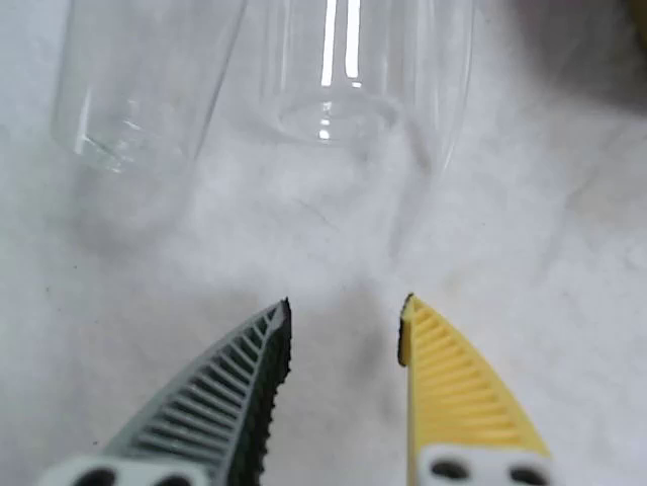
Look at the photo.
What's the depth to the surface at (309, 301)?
roughly 16.6 cm
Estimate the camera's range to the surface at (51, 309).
roughly 18.0 cm
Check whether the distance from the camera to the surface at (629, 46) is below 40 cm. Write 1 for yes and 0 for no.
1
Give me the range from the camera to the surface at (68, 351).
roughly 17.6 cm
